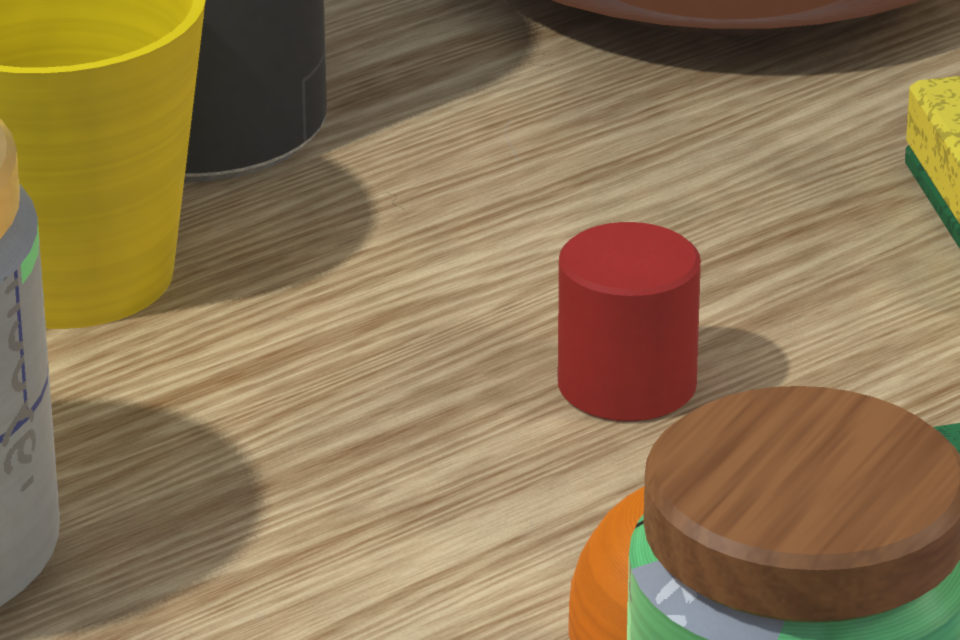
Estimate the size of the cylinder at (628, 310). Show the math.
True size ≈ 5.0 cm
Edge pixels: (625, 420), (631, 222)
Apparent size = √((631 − 625)² + (420 − 222)²) = 198 px
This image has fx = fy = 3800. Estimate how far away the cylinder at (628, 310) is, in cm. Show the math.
Depth = focal length × true size ÷ apparent size = 3800 × 5.0 ÷ 198 = 96.0 cm
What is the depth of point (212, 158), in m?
1.039
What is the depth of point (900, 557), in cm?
68.5
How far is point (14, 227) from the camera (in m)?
0.843
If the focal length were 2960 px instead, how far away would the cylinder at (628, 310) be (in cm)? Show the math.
Depth = focal length × true size ÷ apparent size = 2960 × 5.0 ÷ 198 = 74.7 cm
